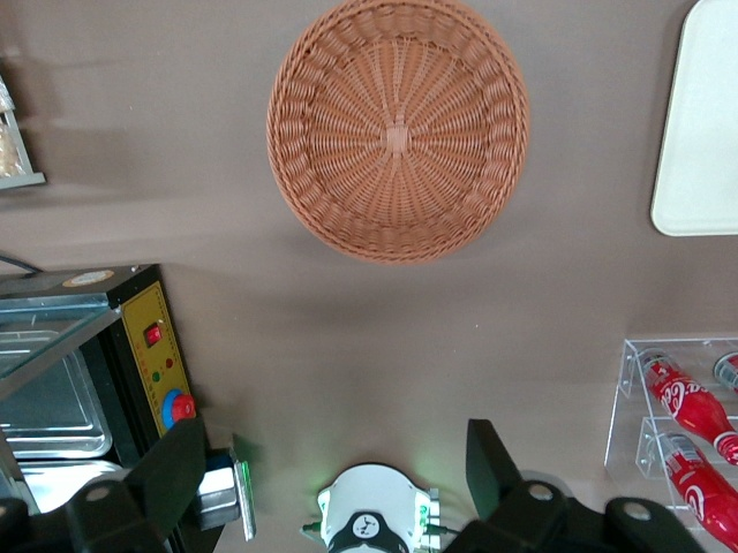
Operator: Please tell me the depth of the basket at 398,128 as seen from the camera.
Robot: approximately 538 mm
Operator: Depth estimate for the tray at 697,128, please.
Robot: approximately 516 mm
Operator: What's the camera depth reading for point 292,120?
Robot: approximately 527 mm
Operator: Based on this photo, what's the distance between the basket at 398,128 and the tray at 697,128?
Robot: approximately 347 mm
